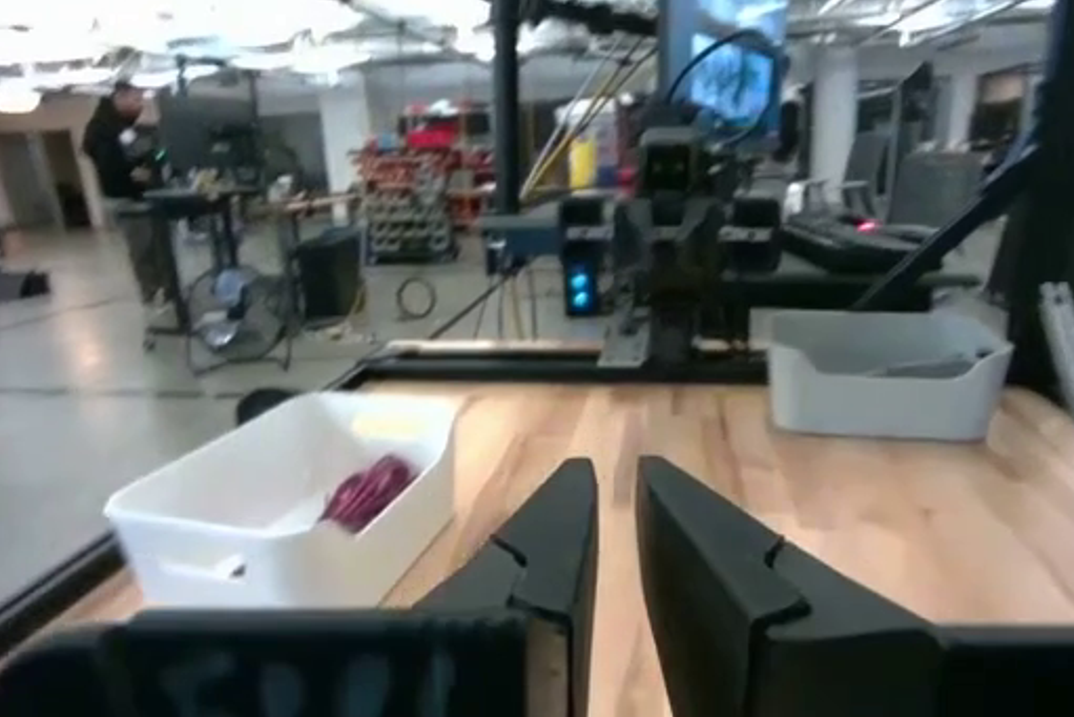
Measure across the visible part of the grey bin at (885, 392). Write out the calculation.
True span: about 14.8 cm
Edges: (770, 376), (1003, 376)
Span in pixels = 1003 - 770 = 233 px
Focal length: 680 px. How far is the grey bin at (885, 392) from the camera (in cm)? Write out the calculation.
Depth = focal length * true span / span in pixels = 680 * 14.8 / 233 = 43.2 cm
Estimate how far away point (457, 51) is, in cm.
368.5
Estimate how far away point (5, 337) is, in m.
3.32
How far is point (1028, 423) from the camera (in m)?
0.45
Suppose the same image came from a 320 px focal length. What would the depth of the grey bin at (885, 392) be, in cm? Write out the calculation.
Depth = focal length * true span / span in pixels = 320 * 14.8 / 233 = 20.3 cm
